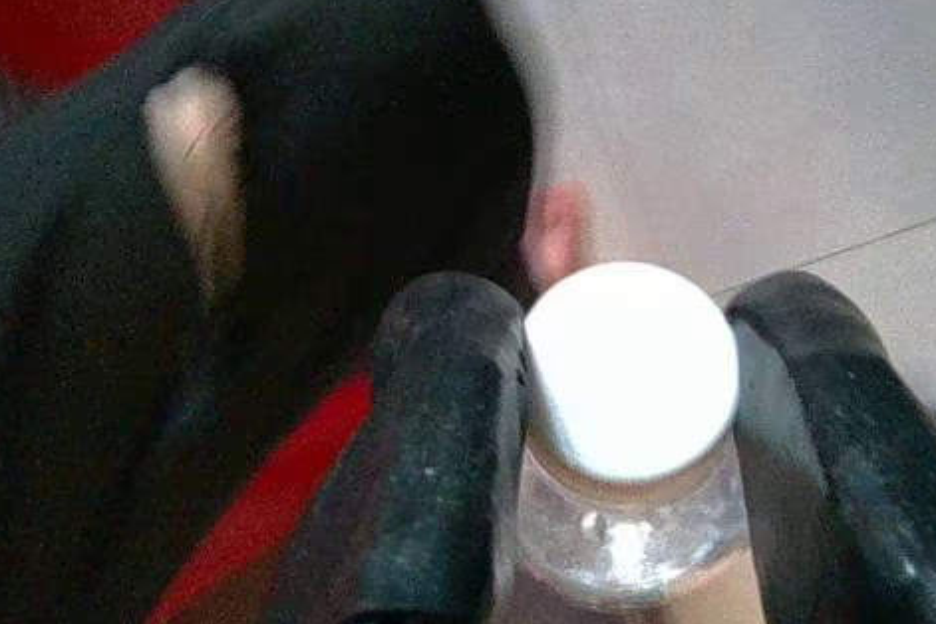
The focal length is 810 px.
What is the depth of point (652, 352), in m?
0.094
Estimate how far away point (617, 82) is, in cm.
68.7
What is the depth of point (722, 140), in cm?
66.5
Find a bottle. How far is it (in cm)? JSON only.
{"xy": [624, 529], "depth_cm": 10.6}
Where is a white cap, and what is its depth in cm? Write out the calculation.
Pixel: (632, 350)
Edges: (619, 264), (651, 480)
Span in pixels = √((651 - 619)² + (480 - 264)²) = 218 px
Real span ≈ 2.6 cm
Distance from the camera = focal length × real span / span in pixels = 810 × 2.6 / 218 = 9.7 cm
